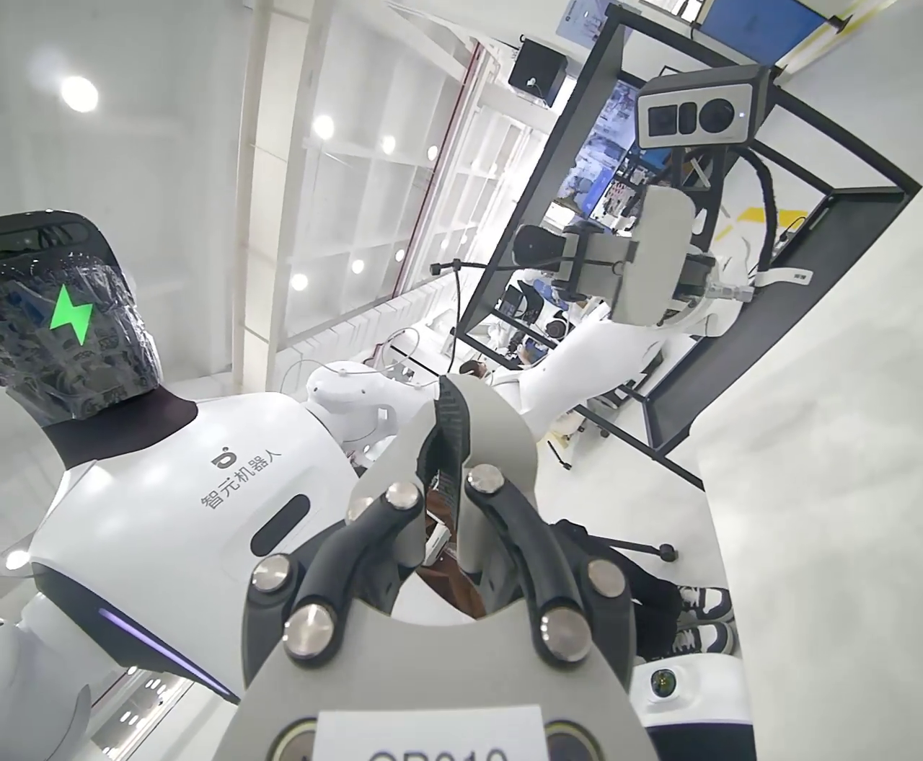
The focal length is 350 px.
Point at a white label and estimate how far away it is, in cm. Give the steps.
Pixel: (472, 733)
Edge pixels: (316, 733), (544, 733)
Size in pixels = 544 - 316 = 228 px
True size ≈ 3.2 cm
Distance from the camera = focal length × true size / size in pixels = 350 × 3.2 / 228 = 4.9 cm
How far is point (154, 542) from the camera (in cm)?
26.9
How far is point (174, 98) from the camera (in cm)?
228.4
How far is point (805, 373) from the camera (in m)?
0.35
